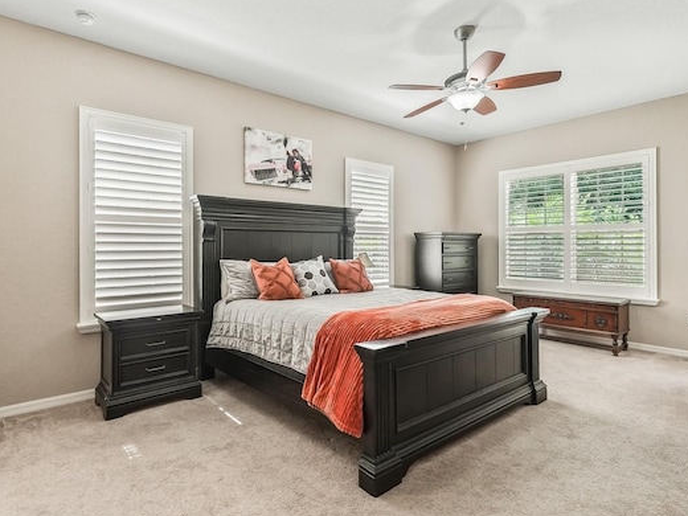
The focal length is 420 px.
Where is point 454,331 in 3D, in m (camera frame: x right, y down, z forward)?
(0.65, 0.43, 2.58)

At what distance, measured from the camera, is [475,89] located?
10.2ft

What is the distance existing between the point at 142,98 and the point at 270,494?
3262mm

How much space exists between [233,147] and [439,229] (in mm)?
3598

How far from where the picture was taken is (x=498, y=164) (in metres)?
6.39

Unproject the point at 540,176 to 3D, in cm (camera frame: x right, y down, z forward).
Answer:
(263, -111, 591)

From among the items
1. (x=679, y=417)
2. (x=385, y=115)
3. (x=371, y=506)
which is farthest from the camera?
(x=385, y=115)

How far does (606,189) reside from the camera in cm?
537

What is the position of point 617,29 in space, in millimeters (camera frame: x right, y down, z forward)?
(2075, -1747, 3353)

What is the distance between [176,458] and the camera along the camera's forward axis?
242cm

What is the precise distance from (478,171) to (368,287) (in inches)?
131

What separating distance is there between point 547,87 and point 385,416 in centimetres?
389

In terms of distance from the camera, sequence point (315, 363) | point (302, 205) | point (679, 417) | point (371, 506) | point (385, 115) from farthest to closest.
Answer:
point (385, 115), point (302, 205), point (679, 417), point (315, 363), point (371, 506)

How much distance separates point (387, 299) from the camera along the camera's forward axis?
11.7 ft

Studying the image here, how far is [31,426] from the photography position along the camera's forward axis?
9.04 ft

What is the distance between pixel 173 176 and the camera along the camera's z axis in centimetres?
375

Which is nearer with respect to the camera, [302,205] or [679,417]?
[679,417]

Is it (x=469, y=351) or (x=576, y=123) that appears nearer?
(x=469, y=351)

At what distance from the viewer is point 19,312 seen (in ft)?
9.70

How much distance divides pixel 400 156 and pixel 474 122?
1042mm

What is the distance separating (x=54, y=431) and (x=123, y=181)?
6.33ft

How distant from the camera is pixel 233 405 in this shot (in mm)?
3237

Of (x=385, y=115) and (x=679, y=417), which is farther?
(x=385, y=115)
